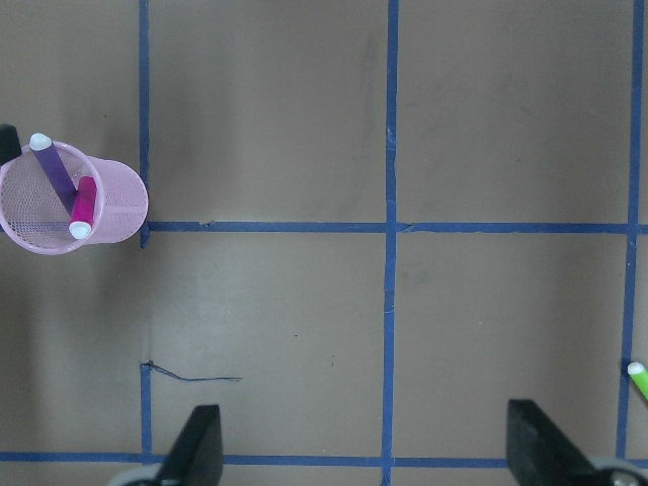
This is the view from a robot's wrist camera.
closer one? the spot at pixel column 533, row 306 / the spot at pixel column 36, row 169
Reply in plain English. The spot at pixel column 36, row 169 is nearer.
What's the camera's distance to the spot at pixel column 178, row 108? Reply in plain English. I'd estimate 0.47 meters.
Which one is closer up, the spot at pixel column 535, row 408 or the spot at pixel column 603, row 246? Reply in plain English. The spot at pixel column 535, row 408, by the look of it.
If I'm looking through this camera, how far away is the spot at pixel column 173, row 380? Reply in plain English. 0.48 meters.
Tell me the distance between the spot at pixel column 603, row 246 and the spot at pixel column 178, row 108. Reply in plain English. Roughly 0.44 meters.
Guess how far the spot at pixel column 242, row 211 is from the lens. Reply in plain English. Somewhere near 0.47 meters.
